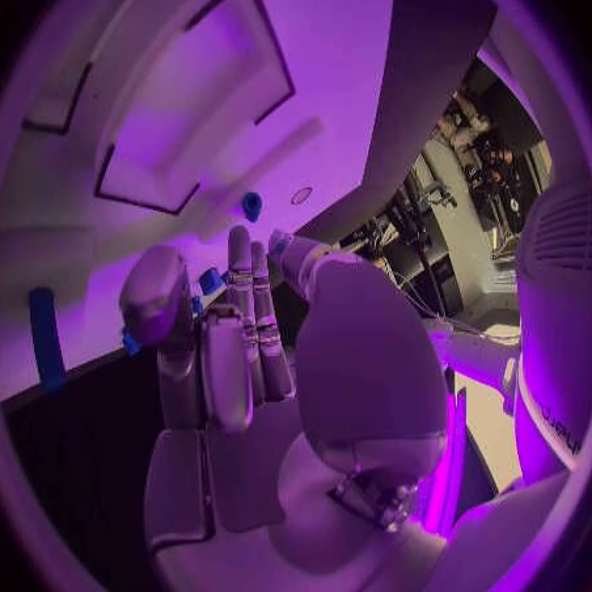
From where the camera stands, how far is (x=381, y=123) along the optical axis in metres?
0.123

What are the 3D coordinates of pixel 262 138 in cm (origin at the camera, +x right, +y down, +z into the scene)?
(-1.9, -7.1, 8.3)

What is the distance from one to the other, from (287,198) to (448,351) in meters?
0.500

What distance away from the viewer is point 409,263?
3.935 ft

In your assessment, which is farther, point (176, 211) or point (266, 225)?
point (266, 225)

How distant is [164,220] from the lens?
86 mm

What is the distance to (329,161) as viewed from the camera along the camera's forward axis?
13.9 centimetres

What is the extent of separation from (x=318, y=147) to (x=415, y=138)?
184mm

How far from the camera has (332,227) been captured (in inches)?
15.07

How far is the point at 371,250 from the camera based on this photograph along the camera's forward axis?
4.511 feet

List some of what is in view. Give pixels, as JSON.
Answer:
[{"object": "long blue strip", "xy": [41, 341]}]

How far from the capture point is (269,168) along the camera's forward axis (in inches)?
4.15

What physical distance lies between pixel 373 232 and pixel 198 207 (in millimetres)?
1367

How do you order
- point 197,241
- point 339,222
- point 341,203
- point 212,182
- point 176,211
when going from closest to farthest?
point 176,211 → point 212,182 → point 197,241 → point 341,203 → point 339,222

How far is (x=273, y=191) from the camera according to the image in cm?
13.1

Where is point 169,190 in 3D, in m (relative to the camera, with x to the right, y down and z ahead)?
(-0.059, -0.040, 0.065)

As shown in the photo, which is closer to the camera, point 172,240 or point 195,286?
point 172,240

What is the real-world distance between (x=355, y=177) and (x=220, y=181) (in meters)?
0.179
